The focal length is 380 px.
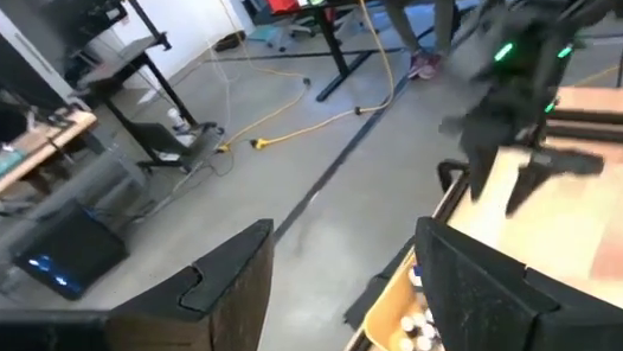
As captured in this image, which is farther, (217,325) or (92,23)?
(92,23)

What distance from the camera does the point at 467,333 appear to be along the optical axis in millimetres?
78

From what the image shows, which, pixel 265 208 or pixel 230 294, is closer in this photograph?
pixel 230 294

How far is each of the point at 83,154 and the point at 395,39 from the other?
110.34 inches

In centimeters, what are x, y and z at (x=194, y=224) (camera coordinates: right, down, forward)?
(-79.7, 33.5, 262.1)

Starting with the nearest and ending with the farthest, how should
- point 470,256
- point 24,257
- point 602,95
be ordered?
point 470,256 < point 602,95 < point 24,257

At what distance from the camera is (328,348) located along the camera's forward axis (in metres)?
1.572

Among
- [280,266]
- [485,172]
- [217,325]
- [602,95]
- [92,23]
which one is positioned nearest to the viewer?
[217,325]

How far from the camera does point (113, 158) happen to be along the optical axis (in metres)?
2.854

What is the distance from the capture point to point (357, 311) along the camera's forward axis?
1.088m

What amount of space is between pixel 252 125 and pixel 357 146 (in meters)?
1.228

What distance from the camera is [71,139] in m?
2.612

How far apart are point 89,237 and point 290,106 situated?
6.076 ft

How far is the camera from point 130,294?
2.351 m

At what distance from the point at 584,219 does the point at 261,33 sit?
497.8 centimetres

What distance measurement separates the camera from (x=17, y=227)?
8.023 ft

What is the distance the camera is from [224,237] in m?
2.394

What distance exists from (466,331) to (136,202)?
3405mm

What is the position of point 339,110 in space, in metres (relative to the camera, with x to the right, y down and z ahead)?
(0.216, -0.504, 2.991)

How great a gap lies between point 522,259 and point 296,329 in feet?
4.127

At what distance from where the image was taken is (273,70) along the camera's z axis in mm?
4179

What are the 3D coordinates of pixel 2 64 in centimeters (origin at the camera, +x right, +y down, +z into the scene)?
(-212.1, -76.1, 260.2)

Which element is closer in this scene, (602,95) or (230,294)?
(230,294)
